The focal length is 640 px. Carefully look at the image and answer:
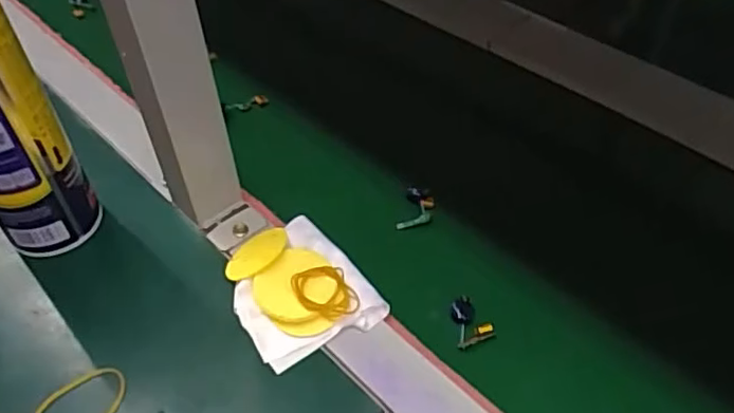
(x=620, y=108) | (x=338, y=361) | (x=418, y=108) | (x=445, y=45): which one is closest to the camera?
(x=338, y=361)

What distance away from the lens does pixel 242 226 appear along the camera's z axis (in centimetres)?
48.9

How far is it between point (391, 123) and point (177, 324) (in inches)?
38.19

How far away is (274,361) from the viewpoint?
0.406 metres

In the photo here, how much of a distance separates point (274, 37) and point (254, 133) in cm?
69.8

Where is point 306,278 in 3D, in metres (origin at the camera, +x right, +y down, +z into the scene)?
(-0.040, 0.048, 0.429)

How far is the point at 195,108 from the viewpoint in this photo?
0.475m

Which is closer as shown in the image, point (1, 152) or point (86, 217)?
point (1, 152)

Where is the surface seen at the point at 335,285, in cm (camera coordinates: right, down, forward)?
(-2.1, 5.3, 42.8)

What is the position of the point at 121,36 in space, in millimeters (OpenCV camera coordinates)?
(-150, -104, 395)

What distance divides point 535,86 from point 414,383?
91.3cm

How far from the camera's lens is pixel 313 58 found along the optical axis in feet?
4.193

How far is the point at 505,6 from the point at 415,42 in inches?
18.37

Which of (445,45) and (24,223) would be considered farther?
(445,45)

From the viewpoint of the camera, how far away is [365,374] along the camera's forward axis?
0.397m

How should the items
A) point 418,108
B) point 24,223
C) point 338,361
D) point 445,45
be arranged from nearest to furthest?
point 338,361 → point 24,223 → point 445,45 → point 418,108

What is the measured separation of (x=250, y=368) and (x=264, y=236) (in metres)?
0.100

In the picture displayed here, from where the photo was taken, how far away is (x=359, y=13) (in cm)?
112.8

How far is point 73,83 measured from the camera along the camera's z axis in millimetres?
647

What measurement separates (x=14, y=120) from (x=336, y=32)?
86.4 cm

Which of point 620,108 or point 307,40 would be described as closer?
point 620,108

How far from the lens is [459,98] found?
124.3 cm

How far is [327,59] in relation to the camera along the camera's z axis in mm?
1271
